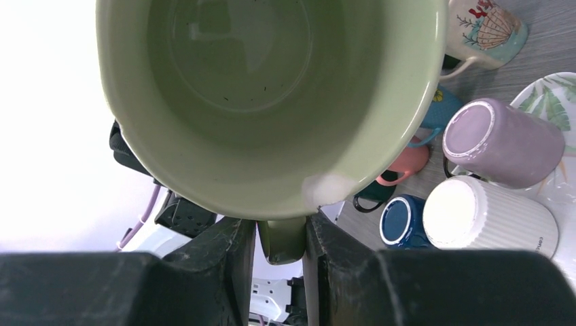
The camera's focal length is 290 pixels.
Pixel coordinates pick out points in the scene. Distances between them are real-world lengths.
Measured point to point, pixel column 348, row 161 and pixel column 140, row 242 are 0.354 meters apart.
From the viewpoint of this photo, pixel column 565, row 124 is 0.325 meters away.
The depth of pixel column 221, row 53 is 0.130 meters.
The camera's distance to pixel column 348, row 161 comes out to 0.112 meters.
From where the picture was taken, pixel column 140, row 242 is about 0.378 meters away.
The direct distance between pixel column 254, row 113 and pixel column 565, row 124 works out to 0.378 meters.
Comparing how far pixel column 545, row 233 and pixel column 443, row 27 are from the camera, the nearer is pixel column 443, row 27.
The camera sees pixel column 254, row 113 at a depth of 0.138 meters.
